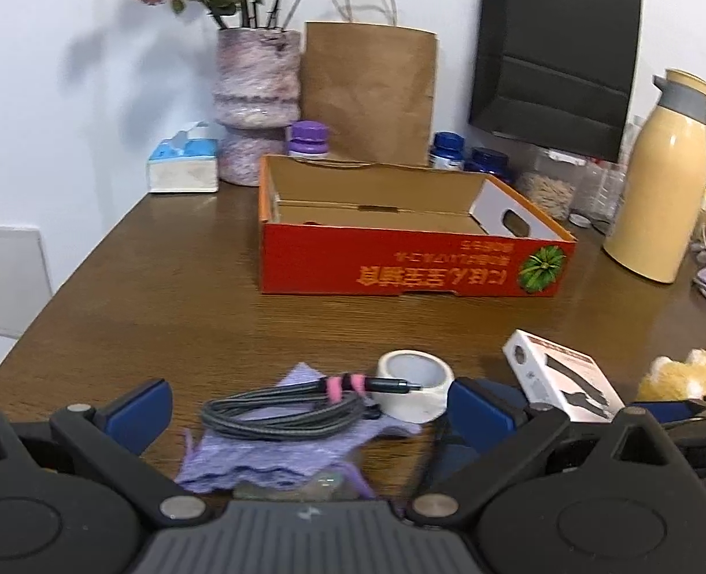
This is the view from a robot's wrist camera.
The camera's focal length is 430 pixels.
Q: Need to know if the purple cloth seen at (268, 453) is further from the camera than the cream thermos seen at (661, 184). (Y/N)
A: N
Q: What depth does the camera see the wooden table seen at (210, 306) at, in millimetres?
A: roughly 358 millimetres
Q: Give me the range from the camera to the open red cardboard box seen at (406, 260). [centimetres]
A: roughly 38.6 centimetres
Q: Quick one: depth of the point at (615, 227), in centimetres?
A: roughly 57.6 centimetres
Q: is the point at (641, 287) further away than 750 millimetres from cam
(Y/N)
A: N
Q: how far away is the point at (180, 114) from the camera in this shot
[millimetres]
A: roughly 664 millimetres
